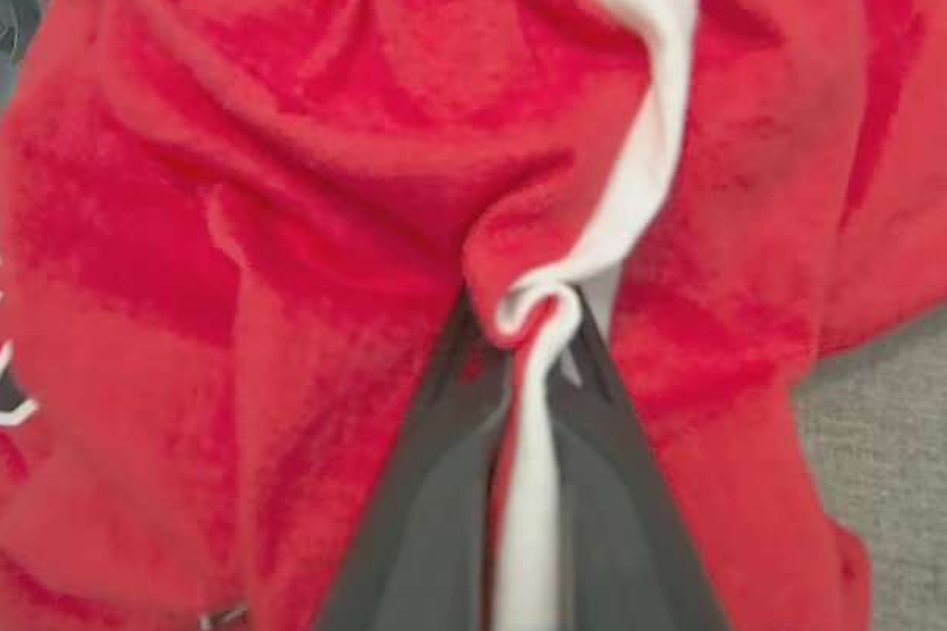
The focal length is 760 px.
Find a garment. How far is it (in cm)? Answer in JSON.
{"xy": [529, 24], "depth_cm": 9.8}
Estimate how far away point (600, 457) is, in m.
0.07
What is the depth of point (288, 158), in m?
0.10
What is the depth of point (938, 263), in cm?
11.9
